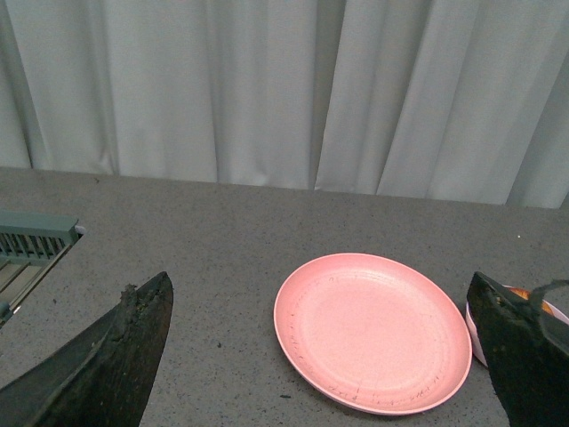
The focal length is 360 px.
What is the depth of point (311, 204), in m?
0.680
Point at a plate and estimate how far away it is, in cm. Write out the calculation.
Position in the image: (368, 329)
Edges: (278, 294), (466, 374)
Size in the image = sqrt((466 - 278)^2 + (374 - 294)^2) = 204 px
Physical size: about 21.9 cm
Depth = focal length * physical size / size in the image = 360 * 21.9 / 204 = 38.6 cm
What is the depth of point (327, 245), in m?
0.574
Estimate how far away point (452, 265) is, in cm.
55.1
